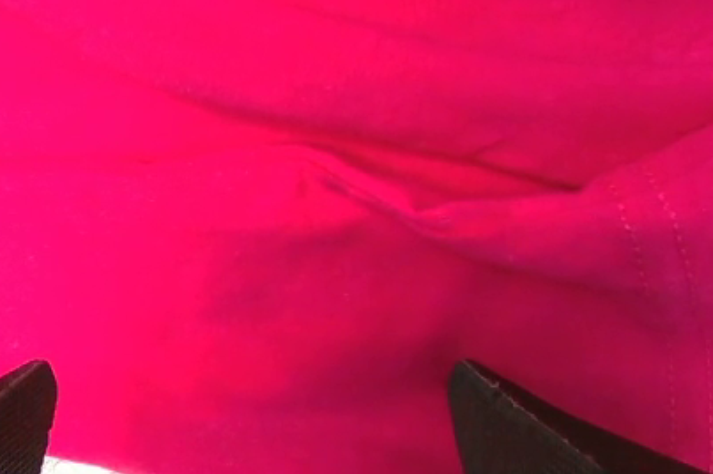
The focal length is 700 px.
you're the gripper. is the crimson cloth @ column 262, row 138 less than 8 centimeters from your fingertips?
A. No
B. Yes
B
